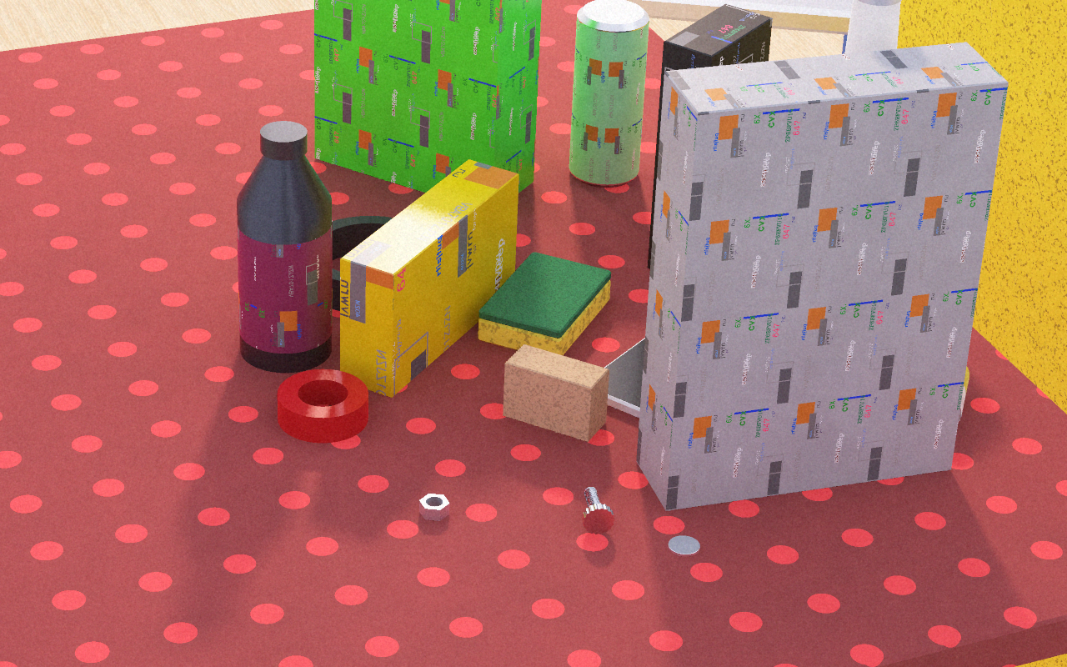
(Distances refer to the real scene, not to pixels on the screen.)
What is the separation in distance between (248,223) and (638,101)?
382 mm

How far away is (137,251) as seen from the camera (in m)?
1.843

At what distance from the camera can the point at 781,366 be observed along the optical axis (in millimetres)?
1562

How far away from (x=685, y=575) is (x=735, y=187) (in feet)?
0.768

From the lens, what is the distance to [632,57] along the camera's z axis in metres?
1.898

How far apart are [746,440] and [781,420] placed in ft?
0.081

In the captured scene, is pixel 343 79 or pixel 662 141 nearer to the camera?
pixel 662 141

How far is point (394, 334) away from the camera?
1.668 m

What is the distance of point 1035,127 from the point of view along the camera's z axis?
7.213 feet

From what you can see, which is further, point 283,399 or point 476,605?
point 283,399

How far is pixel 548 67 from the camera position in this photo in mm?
2128

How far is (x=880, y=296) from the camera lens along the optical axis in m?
1.557

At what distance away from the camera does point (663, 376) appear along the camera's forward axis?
156.7cm

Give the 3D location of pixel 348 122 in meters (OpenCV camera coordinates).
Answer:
(-0.138, -0.157, 1.942)

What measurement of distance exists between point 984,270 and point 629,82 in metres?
0.540

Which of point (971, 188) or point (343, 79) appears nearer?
point (971, 188)

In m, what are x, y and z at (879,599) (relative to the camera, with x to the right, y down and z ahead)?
(0.203, 0.156, 1.525)
